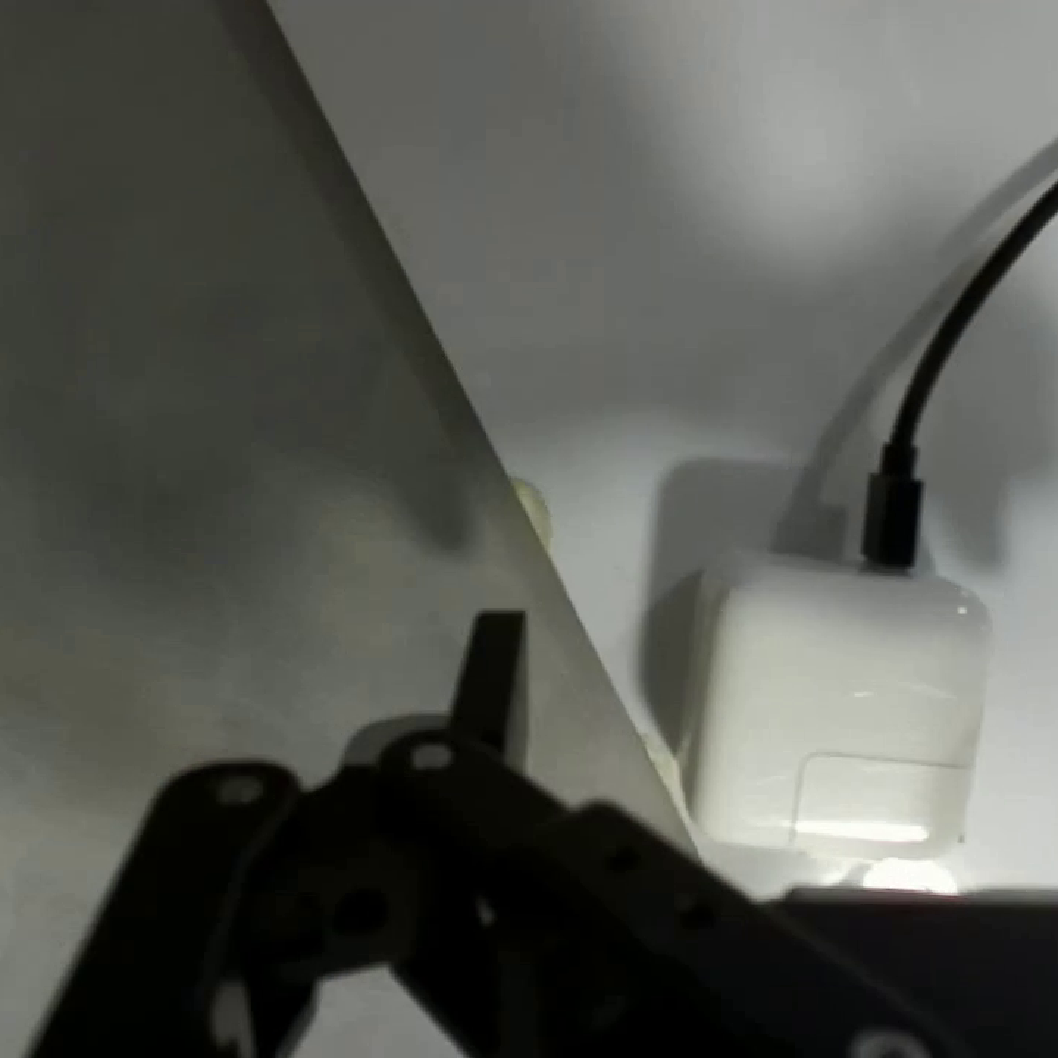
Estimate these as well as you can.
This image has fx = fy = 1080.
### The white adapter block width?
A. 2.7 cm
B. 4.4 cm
B.

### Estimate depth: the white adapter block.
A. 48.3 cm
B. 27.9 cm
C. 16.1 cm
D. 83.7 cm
C.

